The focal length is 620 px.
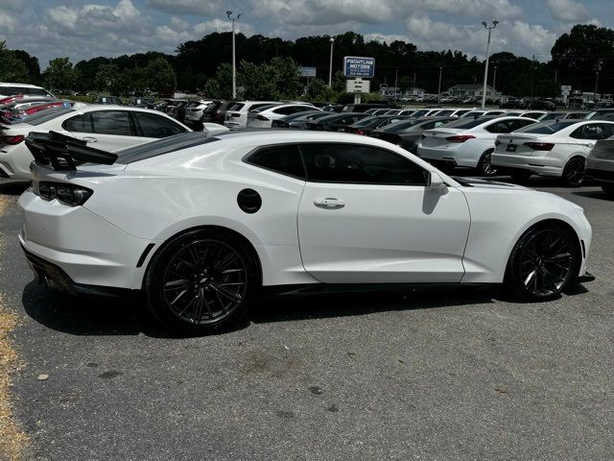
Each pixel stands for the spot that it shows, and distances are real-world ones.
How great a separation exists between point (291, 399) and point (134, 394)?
907 millimetres

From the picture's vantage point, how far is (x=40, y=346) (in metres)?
4.22

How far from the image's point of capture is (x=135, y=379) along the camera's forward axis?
3.79 meters

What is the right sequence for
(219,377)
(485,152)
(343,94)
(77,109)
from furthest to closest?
(343,94) > (485,152) > (77,109) > (219,377)

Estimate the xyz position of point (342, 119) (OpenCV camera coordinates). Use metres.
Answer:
(1.13, -3.56, 20.03)

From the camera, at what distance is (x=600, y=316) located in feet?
17.3

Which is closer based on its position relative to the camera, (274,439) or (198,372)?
(274,439)

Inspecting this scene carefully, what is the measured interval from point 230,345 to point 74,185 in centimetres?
152

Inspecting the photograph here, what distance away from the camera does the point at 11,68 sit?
55781 mm

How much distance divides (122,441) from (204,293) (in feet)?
4.79

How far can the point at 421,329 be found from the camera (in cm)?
479

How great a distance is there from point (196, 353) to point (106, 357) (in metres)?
0.58

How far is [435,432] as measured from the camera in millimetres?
3322

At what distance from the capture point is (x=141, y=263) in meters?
4.20

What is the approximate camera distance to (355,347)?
4402mm

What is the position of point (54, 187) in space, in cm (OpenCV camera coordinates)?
(-174, -29, 430)

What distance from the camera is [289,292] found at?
4664mm

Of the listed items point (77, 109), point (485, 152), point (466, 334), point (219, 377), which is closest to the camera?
point (219, 377)

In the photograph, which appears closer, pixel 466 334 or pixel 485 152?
pixel 466 334

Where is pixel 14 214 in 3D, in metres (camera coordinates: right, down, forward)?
(-4.20, -0.23, 8.96)

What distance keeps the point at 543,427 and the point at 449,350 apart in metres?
1.07

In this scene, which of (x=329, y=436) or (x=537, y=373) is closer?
(x=329, y=436)

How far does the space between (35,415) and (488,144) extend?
44.8ft
